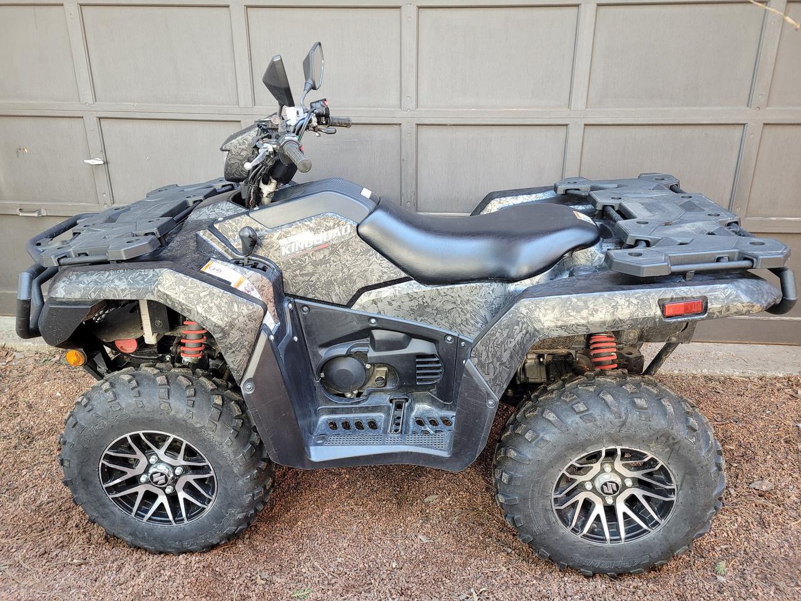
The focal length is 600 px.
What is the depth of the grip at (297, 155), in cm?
153.2
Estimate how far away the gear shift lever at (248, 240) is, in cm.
177.0
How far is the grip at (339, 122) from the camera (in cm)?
216.8
